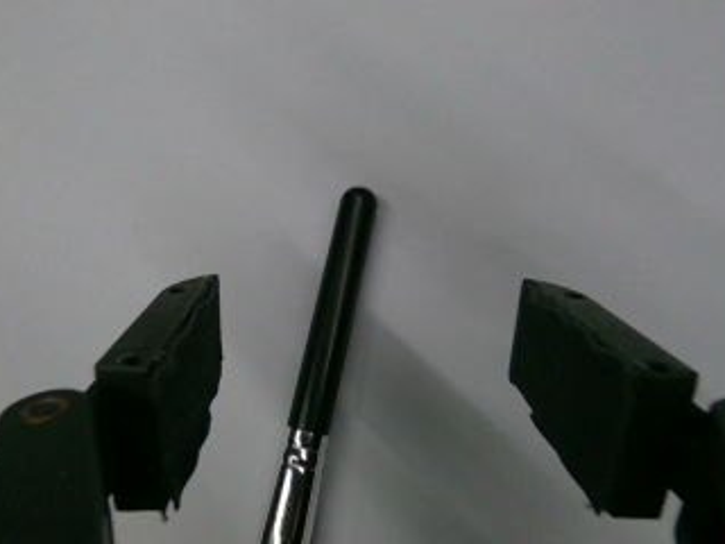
(1) Can you tell how far the shiny metal ferrule at (x=293, y=486) is from the camera? Reply in plain English.
Solution: About 5in.
(2) Can you tell how far the brush at (x=327, y=341) is from the camera? Reply in plain English.
Solution: About 6in.
(3) Can you tell how far pixel (x=372, y=434) is from the camera? Reply in plain English.
Solution: About 6in.
